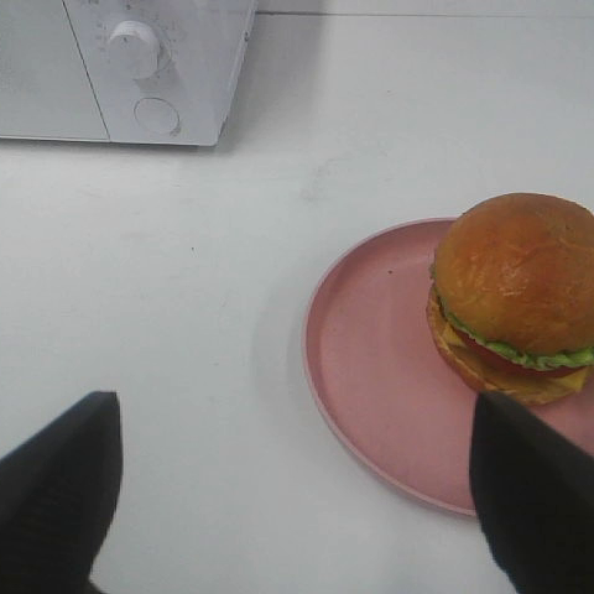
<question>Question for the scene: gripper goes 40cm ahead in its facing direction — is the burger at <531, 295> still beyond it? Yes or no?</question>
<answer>no</answer>
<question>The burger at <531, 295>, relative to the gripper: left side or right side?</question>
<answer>right</answer>
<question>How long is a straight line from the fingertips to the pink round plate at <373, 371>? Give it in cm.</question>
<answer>28cm</answer>
